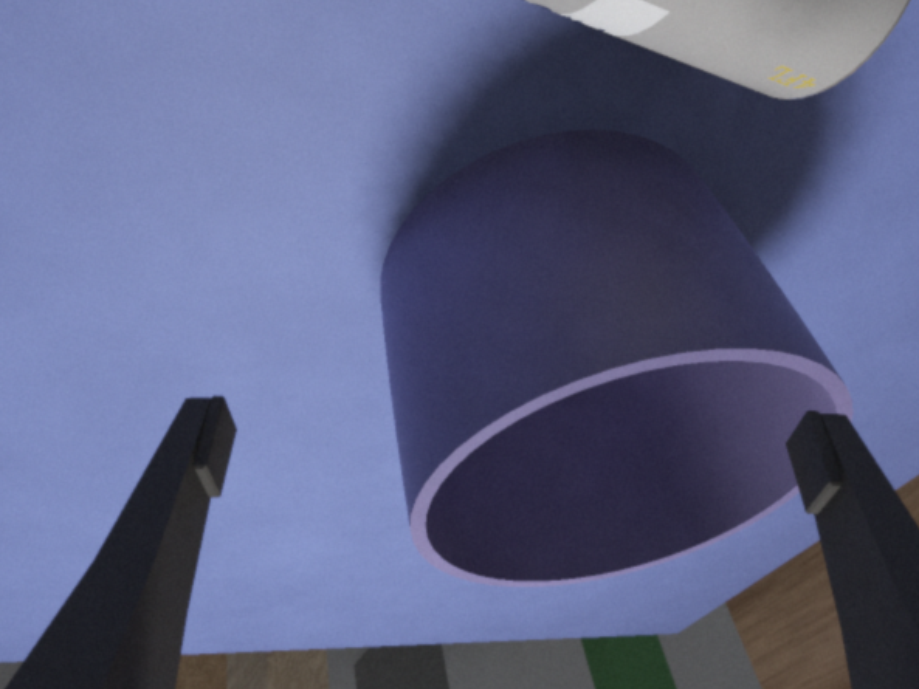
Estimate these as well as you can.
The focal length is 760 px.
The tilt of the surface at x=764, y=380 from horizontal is 89°.
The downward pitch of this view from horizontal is 38°.
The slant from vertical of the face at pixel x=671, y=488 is 1°.
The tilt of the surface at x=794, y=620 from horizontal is 90°.
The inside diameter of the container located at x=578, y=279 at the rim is 13 cm.
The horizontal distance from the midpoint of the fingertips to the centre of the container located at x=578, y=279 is 10 cm.
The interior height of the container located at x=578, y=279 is 9 cm.
